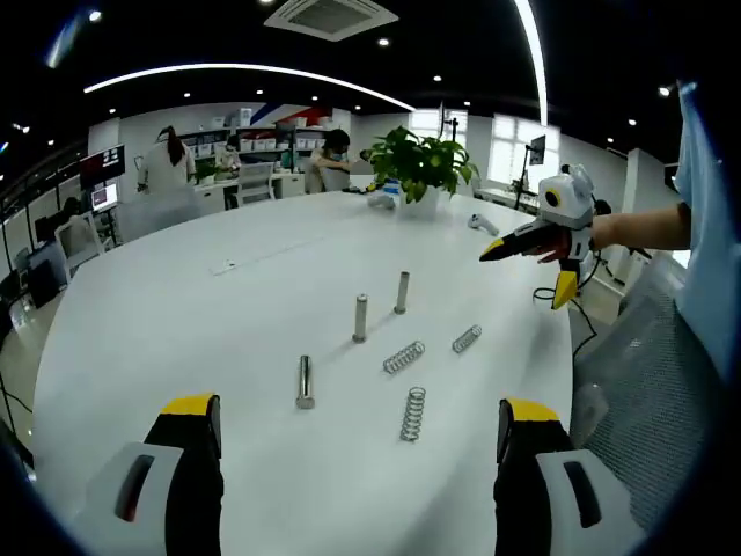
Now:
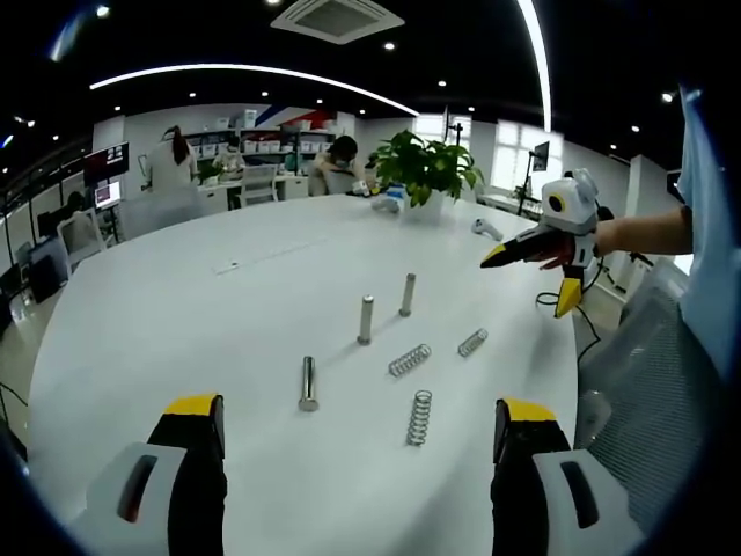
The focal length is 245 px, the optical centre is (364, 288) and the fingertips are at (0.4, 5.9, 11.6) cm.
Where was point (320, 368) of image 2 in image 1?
[316, 366]
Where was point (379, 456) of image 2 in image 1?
[376, 453]
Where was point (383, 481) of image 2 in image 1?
[378, 477]
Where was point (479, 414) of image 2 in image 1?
[476, 411]
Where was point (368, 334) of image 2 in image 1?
[363, 332]
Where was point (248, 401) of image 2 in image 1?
[246, 399]
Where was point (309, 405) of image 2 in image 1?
[306, 403]
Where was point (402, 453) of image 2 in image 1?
[398, 449]
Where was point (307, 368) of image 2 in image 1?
[304, 367]
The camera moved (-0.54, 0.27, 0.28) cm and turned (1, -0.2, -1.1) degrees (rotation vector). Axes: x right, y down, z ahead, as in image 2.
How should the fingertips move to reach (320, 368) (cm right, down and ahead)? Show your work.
In image 1: (316, 366)
Lens distortion: small
Without the rotation = (316, 366) rotated by (-1, 0.2, 1.1) degrees = (315, 370)
Disparity in x = 315 − 320 = -5 px, too small to triangulate
Depth by eye ≈ 23.3 cm
Right of the camera ≈ -4.4 cm
Down from the camera ≈ 8.0 cm
From the fingertips = (right, down, depth) − fingertips = (-4.4, 8.0, 23.3) − (0.4, 5.9, 11.6) = (-4.8, 2.1, 11.7) cm
Between the fingers? no
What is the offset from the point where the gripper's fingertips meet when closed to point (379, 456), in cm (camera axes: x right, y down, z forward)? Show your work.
In image 1: (376, 453)
Lens distortion: too large to triangulate
Depth by eye ≈ 15.4 cm
Right of the camera ≈ 1.1 cm
Down from the camera ≈ 12.8 cm
From the fingertips = (right, down, depth) − fingertips = (1.1, 12.8, 15.4) − (0.4, 5.9, 11.6) = (0.7, 6.9, 3.8) cm
Between the fingers? no
